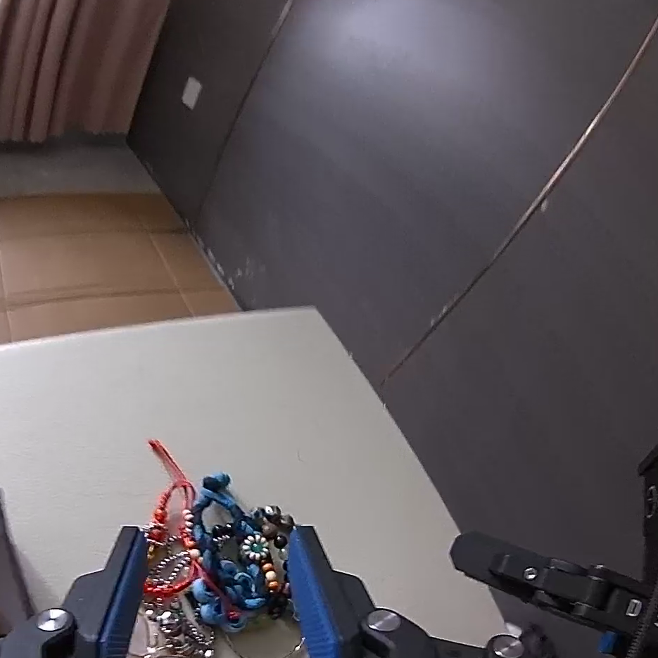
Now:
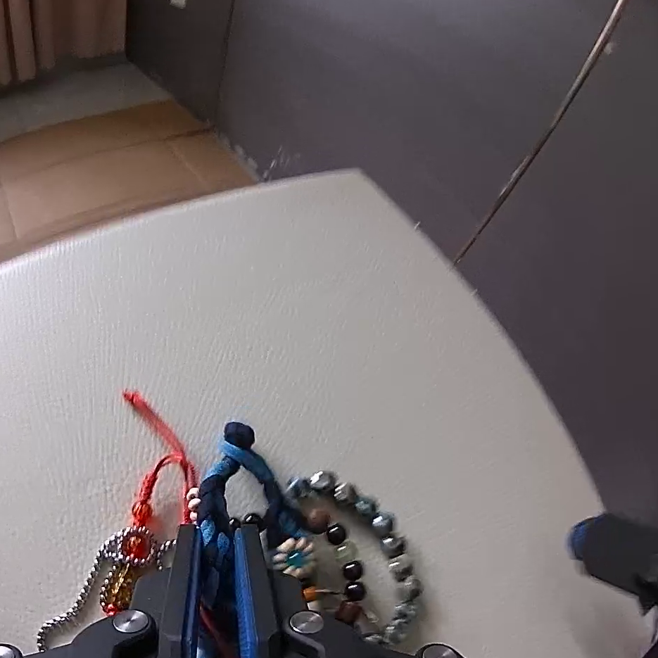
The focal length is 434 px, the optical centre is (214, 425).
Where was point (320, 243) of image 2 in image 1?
[282, 362]
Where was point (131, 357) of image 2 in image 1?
[156, 419]
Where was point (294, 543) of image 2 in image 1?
[254, 540]
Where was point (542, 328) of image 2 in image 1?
[452, 438]
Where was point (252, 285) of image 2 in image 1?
[236, 385]
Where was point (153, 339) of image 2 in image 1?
[171, 410]
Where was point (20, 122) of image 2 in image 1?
[22, 183]
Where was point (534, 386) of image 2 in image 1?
[421, 472]
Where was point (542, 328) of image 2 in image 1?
[451, 438]
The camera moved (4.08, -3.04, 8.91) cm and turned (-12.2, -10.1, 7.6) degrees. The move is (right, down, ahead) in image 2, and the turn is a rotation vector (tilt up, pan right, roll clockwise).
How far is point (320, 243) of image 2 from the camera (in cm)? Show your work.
Match in image 1: (282, 362)
Lens distortion: too large to triangulate
Estimated depth ≈ 20.7 cm
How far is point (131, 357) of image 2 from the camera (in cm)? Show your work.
Match in image 1: (156, 419)
Lens distortion: small
Corrected for the turn = (156, 419) rotated by (12.2, 10.1, -7.6) degrees = (226, 328)
Shift in x = 226 - 131 = 95 px
Pixels from centre = 226 - 214 = 12 px
Depth = (focal length × move right - pixels from centre × move ahead) / shift = (434 × 4.08 - 12 × 8.91) / 95 = (1770.72 - 106.92) / 95 = 1663.8 / 95 = 17.5 cm
